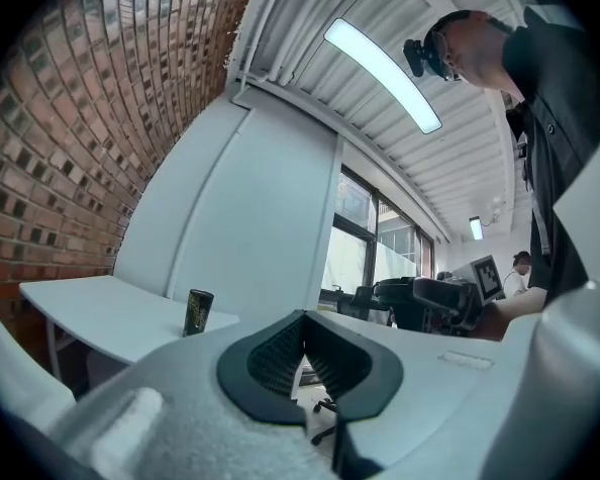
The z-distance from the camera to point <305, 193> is 1.217 meters.
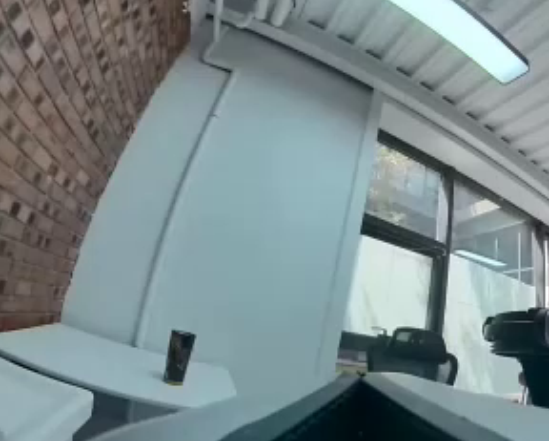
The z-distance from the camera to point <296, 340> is 1.419 meters.
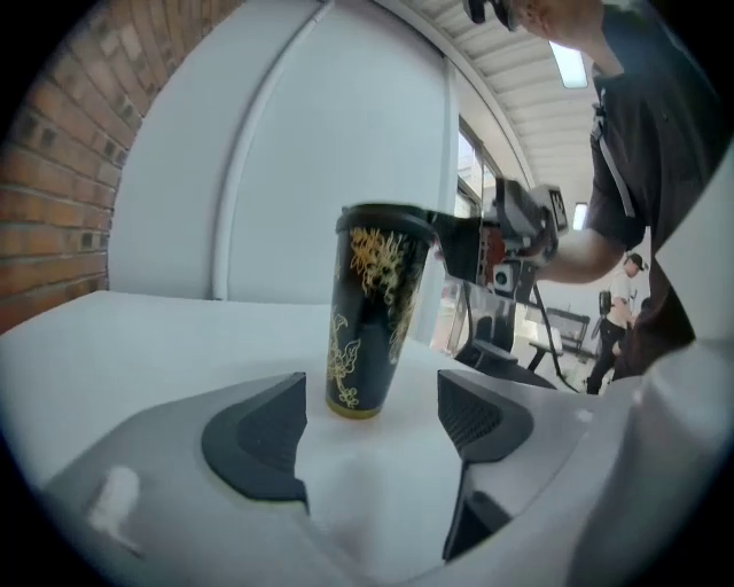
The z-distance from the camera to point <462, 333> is 1.904 meters.
